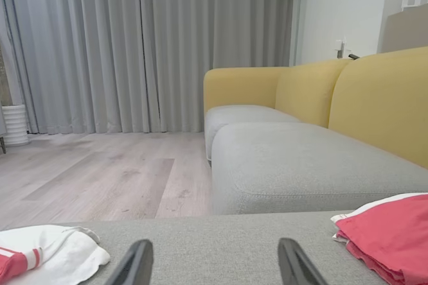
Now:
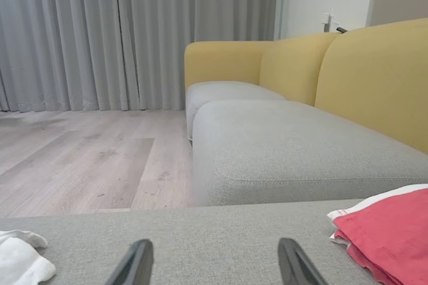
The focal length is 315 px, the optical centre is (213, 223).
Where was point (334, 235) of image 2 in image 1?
[336, 235]
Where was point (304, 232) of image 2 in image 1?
[311, 233]
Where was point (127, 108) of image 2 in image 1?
[149, 131]
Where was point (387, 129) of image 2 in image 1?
[396, 149]
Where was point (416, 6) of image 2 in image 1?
[423, 33]
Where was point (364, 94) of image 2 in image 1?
[374, 116]
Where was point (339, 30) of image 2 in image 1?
[351, 57]
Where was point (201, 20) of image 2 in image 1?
[220, 48]
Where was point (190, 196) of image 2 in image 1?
[209, 212]
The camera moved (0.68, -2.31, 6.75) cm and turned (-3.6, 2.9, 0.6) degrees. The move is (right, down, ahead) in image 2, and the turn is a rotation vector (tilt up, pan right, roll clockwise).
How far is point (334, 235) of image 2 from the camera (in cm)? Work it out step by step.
In image 1: (336, 235)
Lens distortion: small
Corrected for the turn = (336, 235) rotated by (3.6, -2.9, -0.6) degrees = (318, 214)
Parallax in y = 214 − 235 = -21 px
Pixels from centre = 214 − 223 = -9 px
Depth = (focal length × move down − pixels from centre × move ahead) / parallax = (315 × (-2.31) − (-9) × 6.75) / (-21) = (-727.65 − (-60.75)) / (-21) = -666.9 / (-21) = 31.8 cm
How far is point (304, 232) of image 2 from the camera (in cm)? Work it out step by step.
In image 1: (311, 233)
Lens distortion: small
Corrected for the turn = (311, 233) rotated by (3.6, -2.9, -0.6) degrees = (294, 212)
Parallax in y = 212 − 232 = -20 px
Pixels from centre = 212 − 223 = -11 px
Depth = (focal length × move down − pixels from centre × move ahead) / parallax = (315 × (-2.31) − (-11) × 6.75) / (-20) = (-727.65 − (-74.25)) / (-20) = -653.4 / (-20) = 32.7 cm
